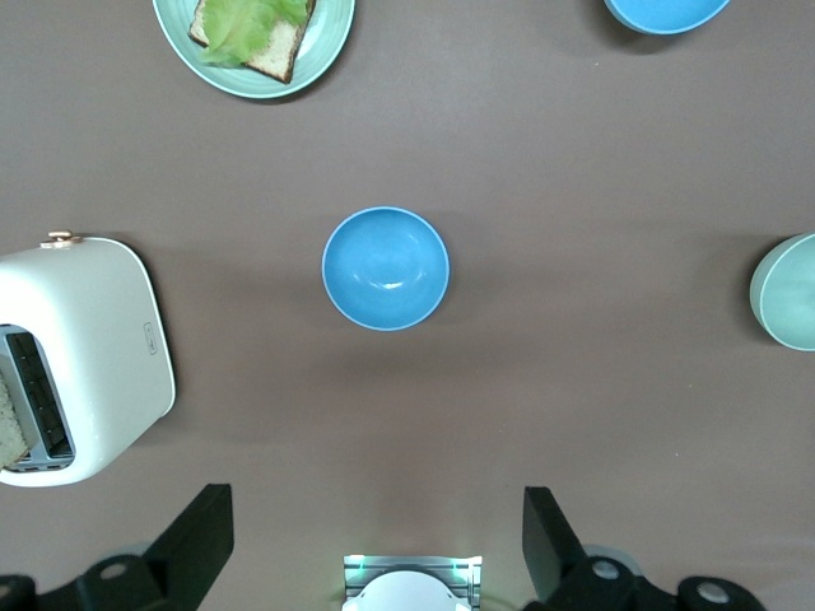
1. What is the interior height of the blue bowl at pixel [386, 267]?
0.04 m
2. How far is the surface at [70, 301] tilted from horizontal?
88°
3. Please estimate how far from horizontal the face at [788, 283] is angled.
5°
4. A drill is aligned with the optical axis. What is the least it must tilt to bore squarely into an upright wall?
73°
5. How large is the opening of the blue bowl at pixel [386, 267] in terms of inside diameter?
0.12 m
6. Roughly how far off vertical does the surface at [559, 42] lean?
90°
